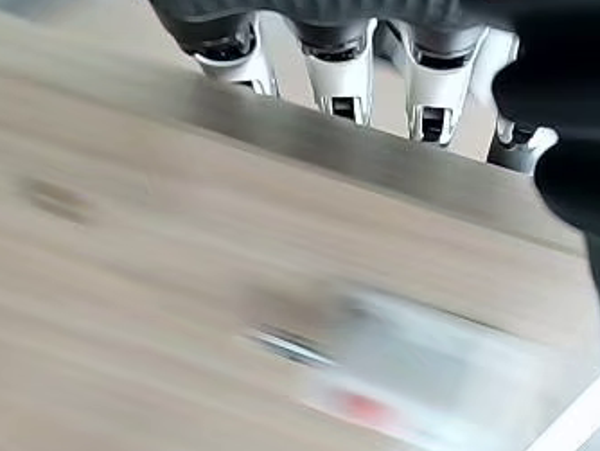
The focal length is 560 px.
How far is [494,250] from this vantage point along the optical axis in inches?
5.00

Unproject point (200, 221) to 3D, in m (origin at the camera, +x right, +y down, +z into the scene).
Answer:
(-0.026, 0.000, 0.159)

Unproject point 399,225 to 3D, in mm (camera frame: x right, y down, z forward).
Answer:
(24, 0, 133)

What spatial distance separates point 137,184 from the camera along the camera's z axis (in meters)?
0.159

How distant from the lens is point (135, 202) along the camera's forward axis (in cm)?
16.3

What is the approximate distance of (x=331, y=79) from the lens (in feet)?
0.478

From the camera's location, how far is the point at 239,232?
0.509 ft

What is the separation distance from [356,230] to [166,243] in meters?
0.060

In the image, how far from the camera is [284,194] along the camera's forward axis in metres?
0.142

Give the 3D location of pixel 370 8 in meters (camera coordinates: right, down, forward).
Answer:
(0.010, -0.029, 0.082)

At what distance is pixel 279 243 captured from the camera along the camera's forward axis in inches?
5.98

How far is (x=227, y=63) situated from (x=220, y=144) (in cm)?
1.8

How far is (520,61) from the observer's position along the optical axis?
6.2cm

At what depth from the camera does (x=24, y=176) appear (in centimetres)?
17.3
